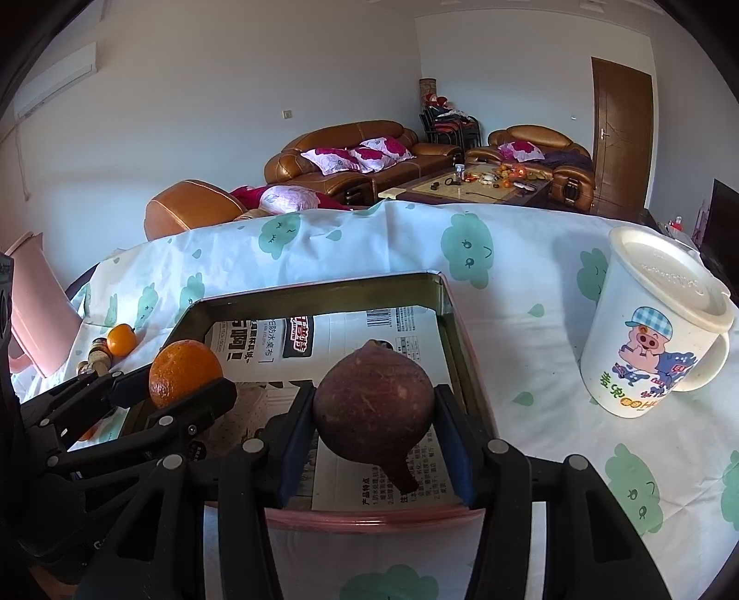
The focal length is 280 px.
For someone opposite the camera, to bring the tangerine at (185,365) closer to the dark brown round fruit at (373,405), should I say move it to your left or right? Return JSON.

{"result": "left"}

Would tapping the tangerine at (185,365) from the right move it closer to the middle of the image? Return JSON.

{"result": "no"}

